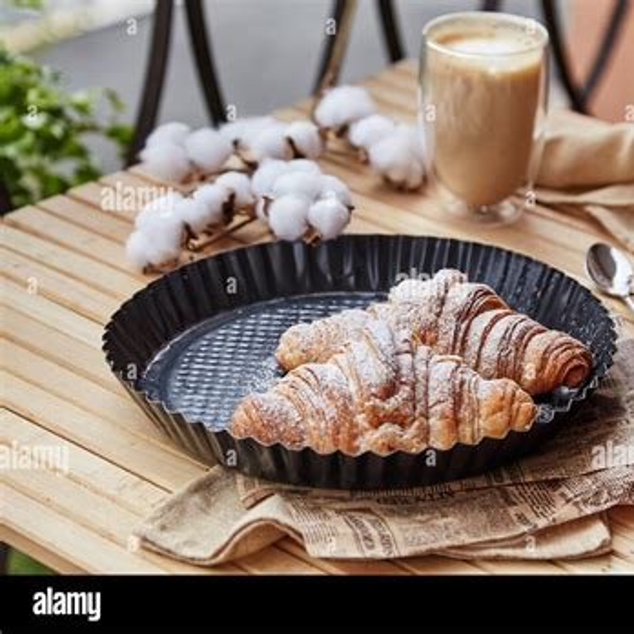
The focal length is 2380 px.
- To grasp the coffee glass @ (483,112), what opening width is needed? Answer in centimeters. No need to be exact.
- 7 centimetres
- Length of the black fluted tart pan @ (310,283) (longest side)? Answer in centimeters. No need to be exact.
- 26 centimetres
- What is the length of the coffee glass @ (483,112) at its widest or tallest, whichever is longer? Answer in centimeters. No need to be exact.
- 12 centimetres
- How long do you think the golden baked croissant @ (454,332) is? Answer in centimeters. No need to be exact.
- 15 centimetres
